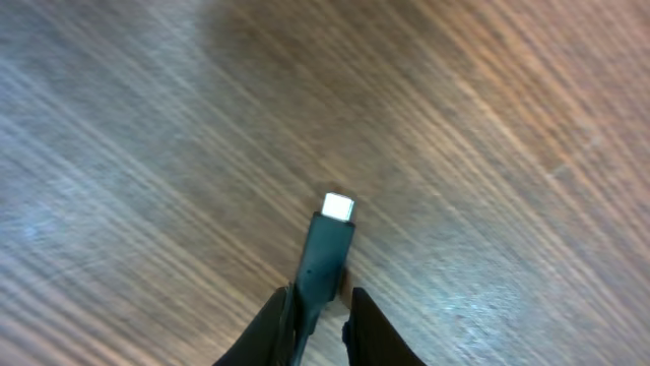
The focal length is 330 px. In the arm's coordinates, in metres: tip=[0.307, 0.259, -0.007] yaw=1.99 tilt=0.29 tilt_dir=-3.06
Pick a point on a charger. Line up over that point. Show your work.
Charger: pixel (327, 253)
Spot straight below the gripper: (320, 299)
Error right in the picture ~ 0.002 m
Error up in the picture ~ 0.014 m
Picture right, in the arm's axes = (cos(yaw), sin(yaw)) = (cos(1.99), sin(1.99)) = (-0.407, 0.913)
Picture up, in the arm's axes = (-sin(yaw), cos(yaw)) = (-0.913, -0.407)
Move = error right * picture right + error up * picture up = 0.002 * (-0.407, 0.913) + 0.014 * (-0.913, -0.407) = (-0.014, -0.004) m
New position = tip + move = (0.307, 0.259) + (-0.014, -0.004) = (0.293, 0.255) m
Length of the move = sqrt((-0.014)**2 + (-0.004)**2) = 0.015 m
Lined up before the move (within 0.02 m)? 0.015 < 0.02, so yes
